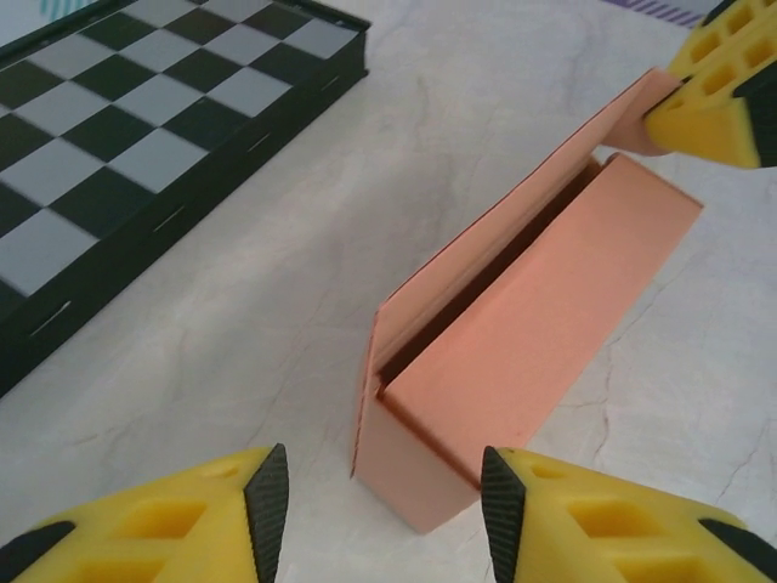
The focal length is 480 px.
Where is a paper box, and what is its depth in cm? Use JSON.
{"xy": [483, 339], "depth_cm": 14.7}
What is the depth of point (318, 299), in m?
0.273
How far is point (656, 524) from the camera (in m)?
0.062
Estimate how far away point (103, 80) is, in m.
0.306
